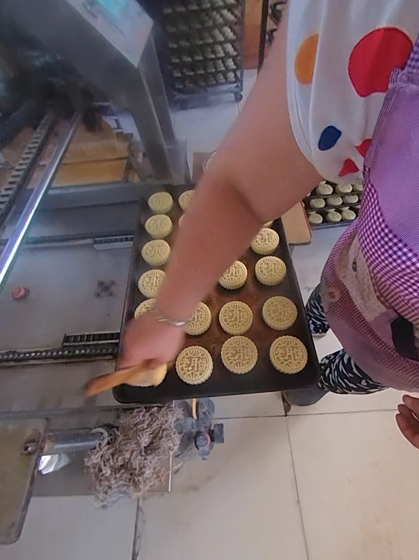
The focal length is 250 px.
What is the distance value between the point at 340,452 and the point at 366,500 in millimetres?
155

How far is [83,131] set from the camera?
2.649 ft

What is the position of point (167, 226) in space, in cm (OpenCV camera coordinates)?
(-11.3, -14.8, 69.0)

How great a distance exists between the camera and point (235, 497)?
941mm

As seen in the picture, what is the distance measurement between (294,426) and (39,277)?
108.5 cm

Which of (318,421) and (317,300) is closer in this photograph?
(317,300)

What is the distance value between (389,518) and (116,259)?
1.287m

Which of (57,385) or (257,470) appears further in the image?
(257,470)

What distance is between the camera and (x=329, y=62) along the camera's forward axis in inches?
6.42

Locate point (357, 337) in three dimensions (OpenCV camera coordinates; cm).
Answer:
(36.9, 14.2, 59.6)

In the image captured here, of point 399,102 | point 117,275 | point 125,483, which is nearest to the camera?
point 399,102

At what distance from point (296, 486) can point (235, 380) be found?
0.796 metres

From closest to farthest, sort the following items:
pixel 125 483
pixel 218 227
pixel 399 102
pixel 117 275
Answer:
pixel 399 102 < pixel 218 227 < pixel 125 483 < pixel 117 275

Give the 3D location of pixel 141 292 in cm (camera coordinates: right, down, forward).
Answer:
(-16.2, 3.0, 60.2)

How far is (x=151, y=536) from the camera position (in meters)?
0.889

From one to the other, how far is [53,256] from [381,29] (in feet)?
2.793

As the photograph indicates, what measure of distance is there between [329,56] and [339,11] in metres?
0.021

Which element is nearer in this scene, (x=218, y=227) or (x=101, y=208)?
(x=218, y=227)

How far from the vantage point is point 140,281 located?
1.996 feet

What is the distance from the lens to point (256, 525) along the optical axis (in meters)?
0.896

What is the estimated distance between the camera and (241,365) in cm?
48.1

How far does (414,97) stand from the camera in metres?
0.155

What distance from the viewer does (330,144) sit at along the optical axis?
0.211 metres
